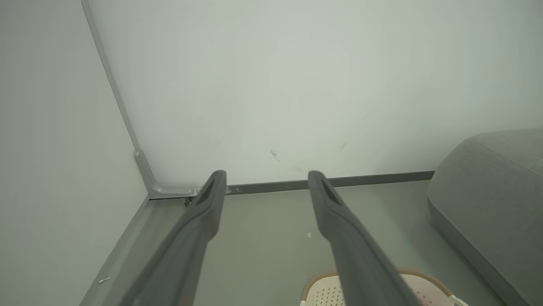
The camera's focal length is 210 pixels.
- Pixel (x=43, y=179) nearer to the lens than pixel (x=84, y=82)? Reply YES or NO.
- YES.
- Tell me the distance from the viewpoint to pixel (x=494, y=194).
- Approximately 45.9 cm.
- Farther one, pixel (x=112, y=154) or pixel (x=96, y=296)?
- Pixel (x=112, y=154).
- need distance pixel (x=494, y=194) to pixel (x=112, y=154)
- Approximately 102.8 cm.
